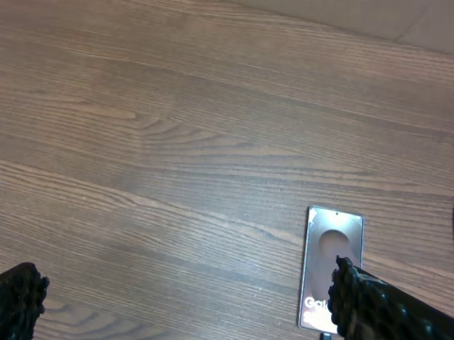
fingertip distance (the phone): 40 cm.
